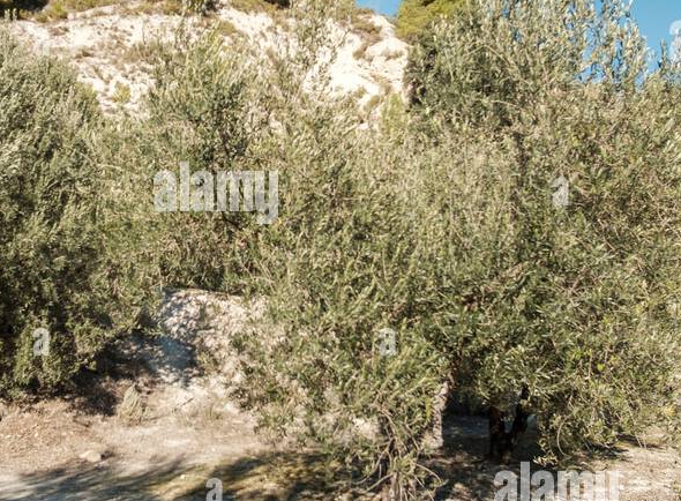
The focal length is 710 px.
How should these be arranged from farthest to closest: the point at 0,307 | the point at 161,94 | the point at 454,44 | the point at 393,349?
the point at 0,307
the point at 454,44
the point at 161,94
the point at 393,349

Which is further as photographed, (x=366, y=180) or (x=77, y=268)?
(x=77, y=268)

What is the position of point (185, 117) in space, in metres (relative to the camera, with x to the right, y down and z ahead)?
(-2.72, -2.32, 12.10)

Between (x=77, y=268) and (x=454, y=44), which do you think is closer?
(x=454, y=44)

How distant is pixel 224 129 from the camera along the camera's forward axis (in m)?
12.1

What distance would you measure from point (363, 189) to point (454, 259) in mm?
1685

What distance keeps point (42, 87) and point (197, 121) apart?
61.6ft

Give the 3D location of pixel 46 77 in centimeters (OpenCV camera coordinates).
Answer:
(-1267, -748, 2910)

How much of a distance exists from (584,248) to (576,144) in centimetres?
210

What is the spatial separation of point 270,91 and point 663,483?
1741 centimetres

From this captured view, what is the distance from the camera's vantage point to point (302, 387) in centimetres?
1035

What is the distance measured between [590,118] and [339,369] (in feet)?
23.1

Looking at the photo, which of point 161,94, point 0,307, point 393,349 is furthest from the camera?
point 0,307

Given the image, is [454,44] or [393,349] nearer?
[393,349]

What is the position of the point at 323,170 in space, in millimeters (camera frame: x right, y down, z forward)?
(-312, -1243, 11130)

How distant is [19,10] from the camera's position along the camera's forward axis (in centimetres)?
5681

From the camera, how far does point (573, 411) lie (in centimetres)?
1298

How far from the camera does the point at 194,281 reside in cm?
1301

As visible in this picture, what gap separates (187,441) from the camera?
77.9 ft

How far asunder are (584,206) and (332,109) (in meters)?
4.72

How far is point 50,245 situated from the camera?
20323mm

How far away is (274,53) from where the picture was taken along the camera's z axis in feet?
40.1

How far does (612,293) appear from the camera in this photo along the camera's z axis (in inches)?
484
